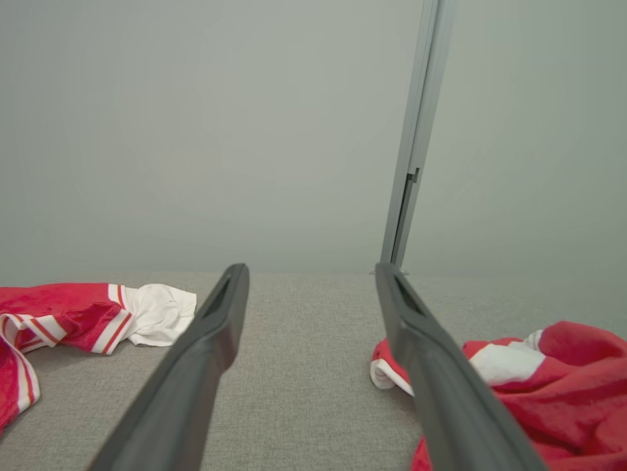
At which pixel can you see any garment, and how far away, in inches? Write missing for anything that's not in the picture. column 588, row 392, 8 inches
